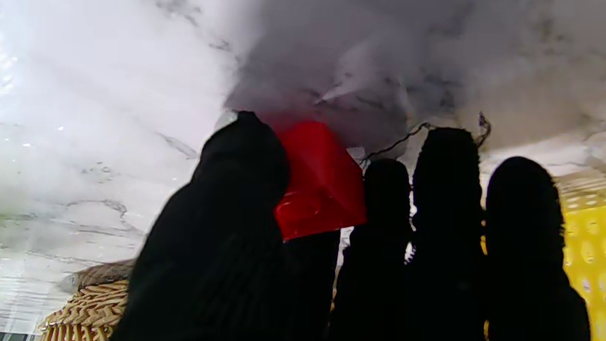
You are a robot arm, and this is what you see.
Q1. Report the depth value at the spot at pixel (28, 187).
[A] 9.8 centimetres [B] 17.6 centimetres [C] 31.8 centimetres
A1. [B] 17.6 centimetres

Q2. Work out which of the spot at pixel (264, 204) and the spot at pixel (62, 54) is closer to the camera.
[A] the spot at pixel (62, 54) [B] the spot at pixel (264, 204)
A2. [B] the spot at pixel (264, 204)

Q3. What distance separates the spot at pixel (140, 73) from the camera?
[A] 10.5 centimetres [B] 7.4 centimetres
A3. [A] 10.5 centimetres

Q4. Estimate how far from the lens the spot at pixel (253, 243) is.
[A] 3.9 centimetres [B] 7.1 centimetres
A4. [B] 7.1 centimetres

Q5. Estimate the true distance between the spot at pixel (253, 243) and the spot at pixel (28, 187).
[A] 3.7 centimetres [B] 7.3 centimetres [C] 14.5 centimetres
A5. [C] 14.5 centimetres

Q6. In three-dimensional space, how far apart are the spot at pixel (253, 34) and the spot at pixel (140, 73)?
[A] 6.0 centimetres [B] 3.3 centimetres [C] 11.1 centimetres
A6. [B] 3.3 centimetres

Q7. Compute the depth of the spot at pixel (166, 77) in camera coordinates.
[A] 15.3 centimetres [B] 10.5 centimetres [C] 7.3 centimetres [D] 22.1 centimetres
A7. [B] 10.5 centimetres

